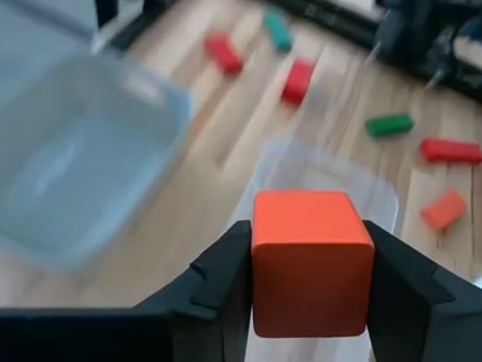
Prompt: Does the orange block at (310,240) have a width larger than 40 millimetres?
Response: No.

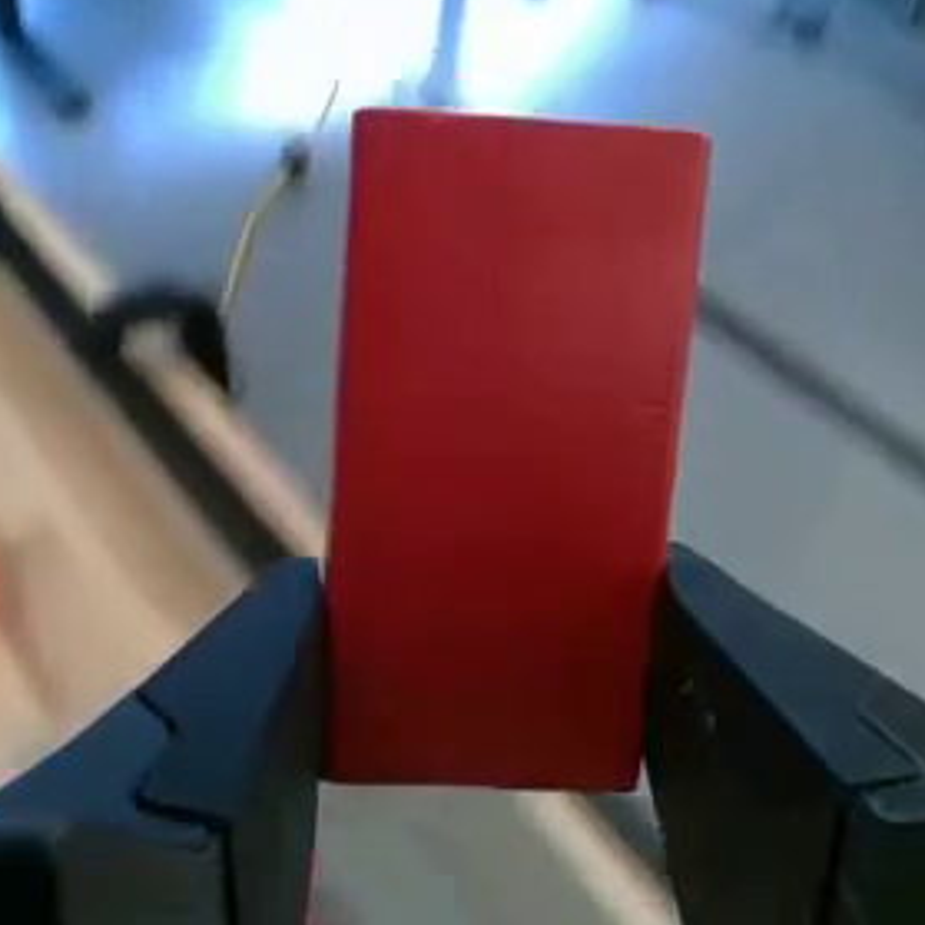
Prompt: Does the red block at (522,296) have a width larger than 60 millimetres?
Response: No.

